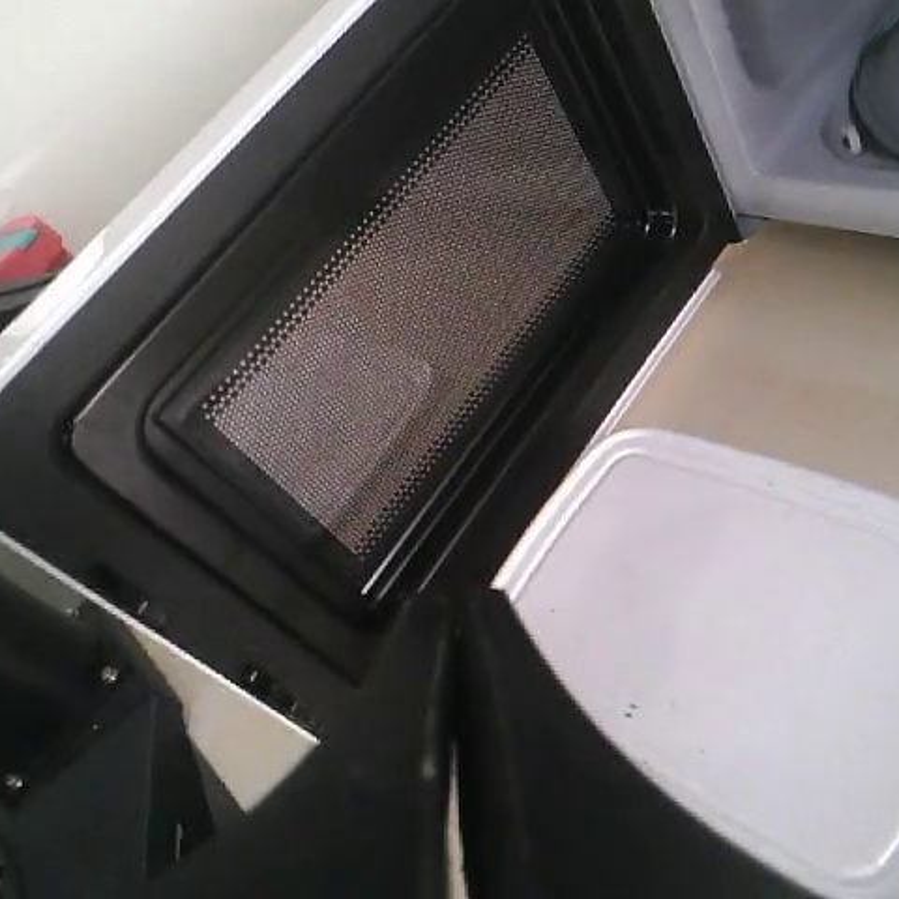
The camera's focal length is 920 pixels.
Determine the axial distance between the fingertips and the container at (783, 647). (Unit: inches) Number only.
8.7
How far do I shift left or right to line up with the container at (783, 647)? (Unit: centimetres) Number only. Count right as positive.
+13.5
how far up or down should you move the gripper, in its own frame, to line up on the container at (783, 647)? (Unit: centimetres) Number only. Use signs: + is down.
+15.2
